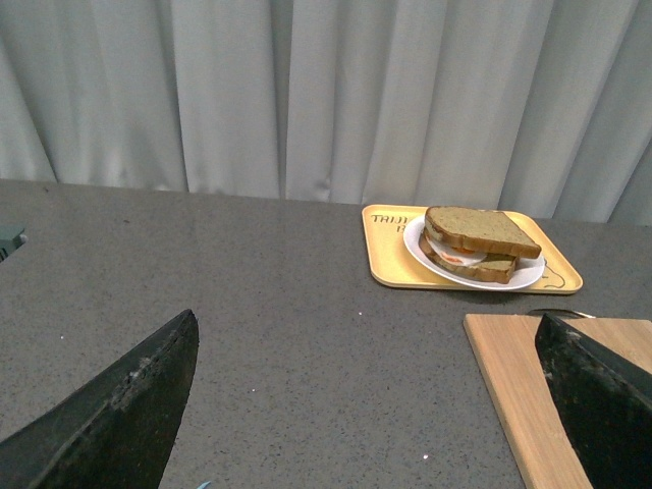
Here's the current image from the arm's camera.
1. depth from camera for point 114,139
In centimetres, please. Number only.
72.9
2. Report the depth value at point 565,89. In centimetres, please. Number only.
64.9
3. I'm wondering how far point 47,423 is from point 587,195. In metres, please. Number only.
0.894
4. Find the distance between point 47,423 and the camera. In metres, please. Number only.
0.063
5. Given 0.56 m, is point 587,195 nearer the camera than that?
No
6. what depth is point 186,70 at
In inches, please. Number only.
25.4
